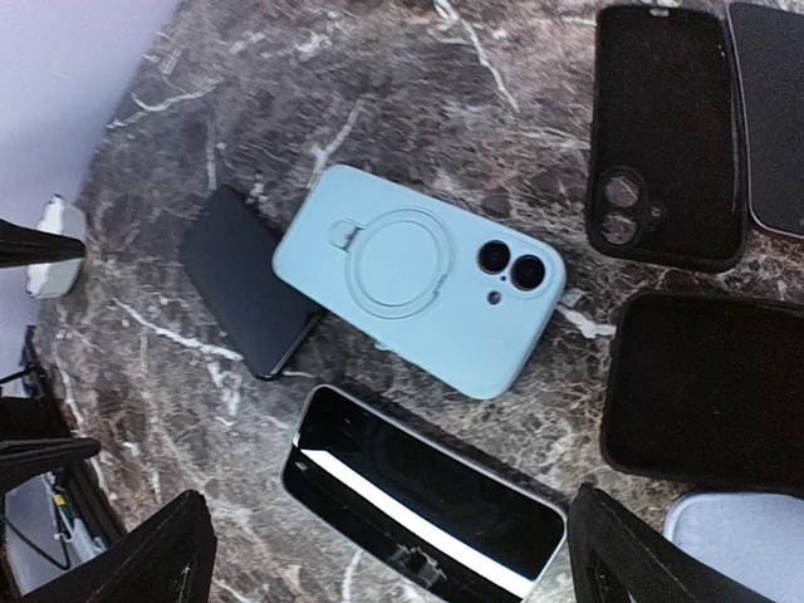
[request] i'm wondering: would 200 mm forward leave the fingertips short of the blue case at (383, 254)?
[reply] Nope
[request] Is the straight-line distance between the gripper's fingertips and the phone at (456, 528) at most 52 mm?
[reply] Nope
[request] To drag the blue case at (383, 254) across to the phone, does it go up or down in the image?
[reply] Down
